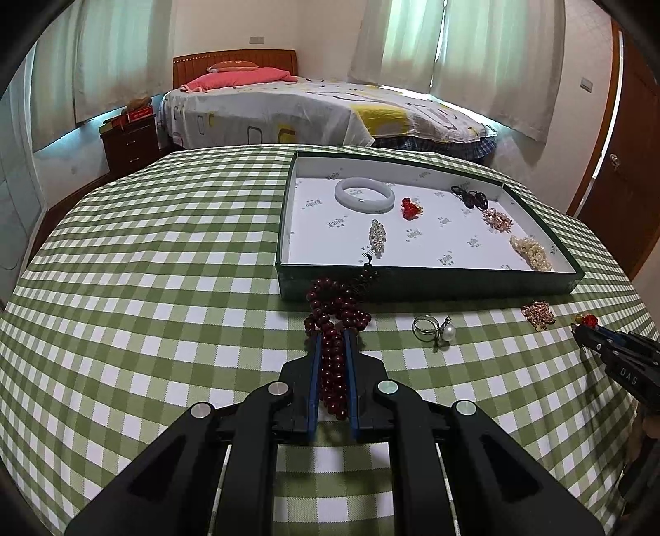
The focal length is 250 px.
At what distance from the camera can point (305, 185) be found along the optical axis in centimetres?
29.1

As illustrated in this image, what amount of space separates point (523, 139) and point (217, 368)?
1939mm

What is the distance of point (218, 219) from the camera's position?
0.232m

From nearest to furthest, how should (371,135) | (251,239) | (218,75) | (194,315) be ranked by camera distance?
(194,315)
(251,239)
(371,135)
(218,75)

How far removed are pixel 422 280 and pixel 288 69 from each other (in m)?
2.954

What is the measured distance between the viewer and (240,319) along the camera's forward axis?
15.6cm

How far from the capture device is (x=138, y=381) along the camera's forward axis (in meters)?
0.112

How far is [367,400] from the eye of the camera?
7.2 cm

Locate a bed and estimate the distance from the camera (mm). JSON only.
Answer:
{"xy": [309, 111], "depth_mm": 548}

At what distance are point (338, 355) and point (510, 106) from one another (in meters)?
1.849

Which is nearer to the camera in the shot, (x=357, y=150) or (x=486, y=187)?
(x=486, y=187)

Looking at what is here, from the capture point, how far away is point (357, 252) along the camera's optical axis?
8.33 inches

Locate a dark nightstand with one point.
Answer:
[130,142]

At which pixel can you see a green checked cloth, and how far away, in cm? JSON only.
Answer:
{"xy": [144, 268], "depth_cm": 17.7}

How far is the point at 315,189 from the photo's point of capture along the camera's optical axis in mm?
286

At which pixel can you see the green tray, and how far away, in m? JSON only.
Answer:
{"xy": [433, 284], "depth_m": 0.165}

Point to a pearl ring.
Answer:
(433, 327)

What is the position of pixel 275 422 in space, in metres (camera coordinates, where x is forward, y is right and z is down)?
(0.064, -0.017, 0.043)

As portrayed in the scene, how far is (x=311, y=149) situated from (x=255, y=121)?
469 mm

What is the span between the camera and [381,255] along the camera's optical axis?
0.212 meters

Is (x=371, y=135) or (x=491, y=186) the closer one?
(x=491, y=186)

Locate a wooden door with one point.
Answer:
[618,165]

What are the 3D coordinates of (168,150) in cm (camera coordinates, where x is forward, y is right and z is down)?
(161.8, -140.4, -107.3)
